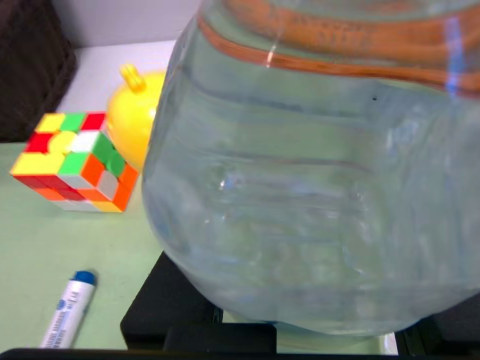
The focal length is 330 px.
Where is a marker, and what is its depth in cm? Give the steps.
Pixel: (59, 338)
Opposite edges: (57, 306), (83, 317)
Size in the image = √((83 - 57)² + (317 - 306)²) = 28 px
Actual size ≈ 1.8 cm
Distance = focal length · actual size / size in the image = 330 · 1.8 / 28 = 21.2 cm
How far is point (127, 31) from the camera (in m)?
0.38
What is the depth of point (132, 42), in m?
0.40
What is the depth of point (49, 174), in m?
0.22
